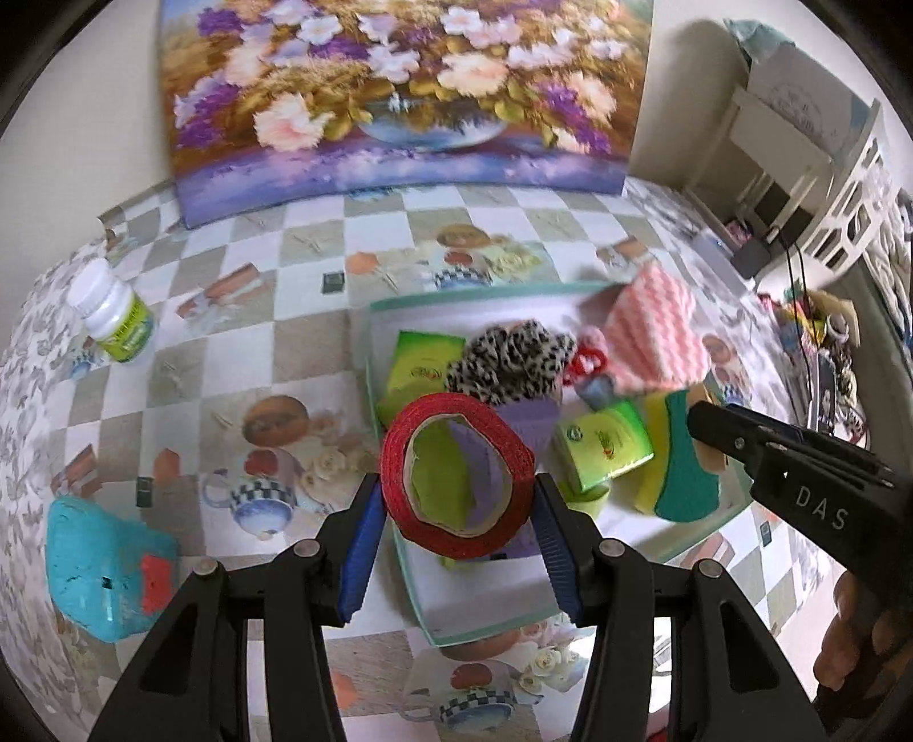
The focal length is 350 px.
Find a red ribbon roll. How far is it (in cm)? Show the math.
Location: (416, 415)
Edges: (448, 556), (464, 395)
Size in pixels = sqrt((464 - 448)^2 + (556 - 395)^2) = 162 px
Physical size ≈ 5.6 cm
Distance = focal length * physical size / size in pixels = 350 * 5.6 / 162 = 12.1 cm
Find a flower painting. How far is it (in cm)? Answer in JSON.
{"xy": [514, 124], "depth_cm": 31.9}
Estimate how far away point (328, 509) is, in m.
0.208
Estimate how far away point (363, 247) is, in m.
0.304
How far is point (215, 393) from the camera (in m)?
0.229
